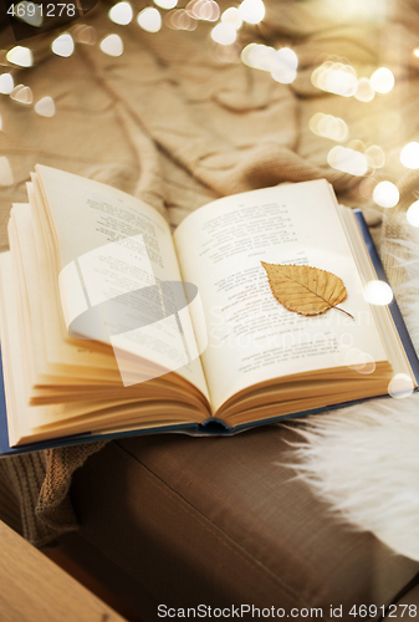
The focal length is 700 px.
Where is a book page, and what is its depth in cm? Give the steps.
Location: (251, 300)
Edge pixels: (249, 193), (291, 372)
Apparent size = √((291 − 249)² + (372 − 193)²) = 184 px
Real size ≈ 14.5 cm
Depth = focal length × real size / apparent size = 700 × 14.5 / 184 = 55.2 cm
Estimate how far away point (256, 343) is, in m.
0.520
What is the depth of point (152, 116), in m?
0.787
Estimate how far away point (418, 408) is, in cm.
51.9
